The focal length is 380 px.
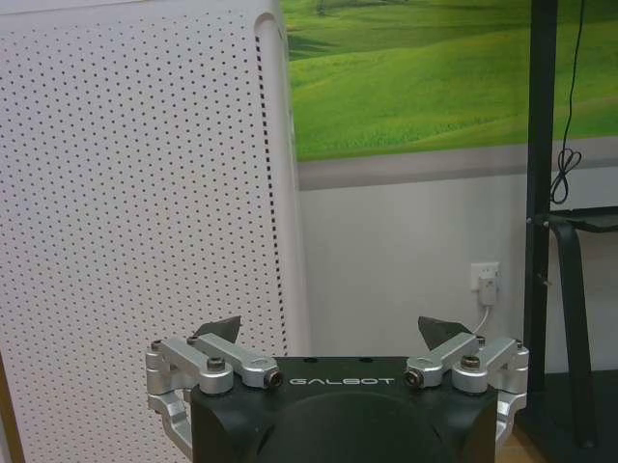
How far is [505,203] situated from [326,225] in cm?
52.2

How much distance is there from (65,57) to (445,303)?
1094 mm

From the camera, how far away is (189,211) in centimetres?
62.0

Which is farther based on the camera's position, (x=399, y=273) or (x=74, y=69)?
(x=399, y=273)

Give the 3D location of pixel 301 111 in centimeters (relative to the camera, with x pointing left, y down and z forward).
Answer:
(2.4, -35.5, 108.2)

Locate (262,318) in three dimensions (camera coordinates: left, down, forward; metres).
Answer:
(0.081, 0.140, 0.646)

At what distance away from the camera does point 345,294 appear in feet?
3.853

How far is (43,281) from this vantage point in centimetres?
65.3

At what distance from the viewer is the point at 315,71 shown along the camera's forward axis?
1065 mm

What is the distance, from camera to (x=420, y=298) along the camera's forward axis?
3.814ft

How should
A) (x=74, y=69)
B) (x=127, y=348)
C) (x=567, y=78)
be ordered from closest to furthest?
1. (x=74, y=69)
2. (x=127, y=348)
3. (x=567, y=78)

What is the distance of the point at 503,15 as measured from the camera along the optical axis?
1.011 metres

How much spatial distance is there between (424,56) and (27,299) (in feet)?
3.545

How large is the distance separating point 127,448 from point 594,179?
4.355ft

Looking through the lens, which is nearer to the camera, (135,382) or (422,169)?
(135,382)

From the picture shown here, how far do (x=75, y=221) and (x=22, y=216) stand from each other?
92mm

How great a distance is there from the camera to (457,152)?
108.1cm

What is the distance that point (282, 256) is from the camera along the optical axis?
0.635 metres

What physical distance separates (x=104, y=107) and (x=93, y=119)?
2.7cm

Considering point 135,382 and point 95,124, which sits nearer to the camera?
point 95,124

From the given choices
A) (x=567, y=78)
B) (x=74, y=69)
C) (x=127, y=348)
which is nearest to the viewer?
(x=74, y=69)

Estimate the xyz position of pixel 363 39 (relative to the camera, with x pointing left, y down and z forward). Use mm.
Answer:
(-147, -543, 1042)

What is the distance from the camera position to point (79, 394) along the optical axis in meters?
0.688
